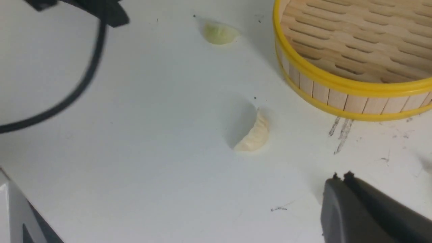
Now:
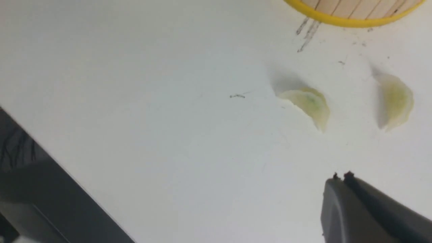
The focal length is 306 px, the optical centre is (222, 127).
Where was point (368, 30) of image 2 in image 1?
[406, 120]
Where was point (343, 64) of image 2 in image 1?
[388, 160]
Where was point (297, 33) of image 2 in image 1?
[330, 135]
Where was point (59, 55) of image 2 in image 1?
[112, 186]
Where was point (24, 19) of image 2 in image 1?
[84, 157]
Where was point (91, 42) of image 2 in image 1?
[139, 171]
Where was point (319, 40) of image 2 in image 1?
[355, 138]
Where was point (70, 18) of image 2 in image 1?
[121, 152]
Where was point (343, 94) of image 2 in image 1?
[395, 194]
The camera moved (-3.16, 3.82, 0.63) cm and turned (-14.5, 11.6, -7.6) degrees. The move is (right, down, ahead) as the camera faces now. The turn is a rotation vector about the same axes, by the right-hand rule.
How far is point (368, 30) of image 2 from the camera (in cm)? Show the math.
Same point in image 1: (406, 120)
Lens distortion: small
With the camera's turn undone = (406, 120) rotated by (14.5, -11.6, 7.6) degrees = (338, 64)
Shift in y = 64 − 30 = 34 px
Pixels from centre = 64 − 127 = -63 px
Depth = (focal length × move down − pixels from centre × move ahead) / shift = (306 × 3.82 − (-63) × 0.63) / 34 = (1168.92 − (-39.69)) / 34 = 1208.61 / 34 = 35.5 cm
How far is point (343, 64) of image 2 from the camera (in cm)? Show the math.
Same point in image 1: (388, 160)
Lens distortion: small
With the camera's turn undone = (388, 160) rotated by (14.5, -11.6, 7.6) degrees = (314, 99)
Shift in y = 99 − 64 = 35 px
Pixels from centre = 99 − 127 = -28 px
Depth = (focal length × move down − pixels from centre × move ahead) / shift = (306 × 3.82 − (-28) × 0.63) / 35 = (1168.92 − (-17.64)) / 35 = 1186.56 / 35 = 33.9 cm
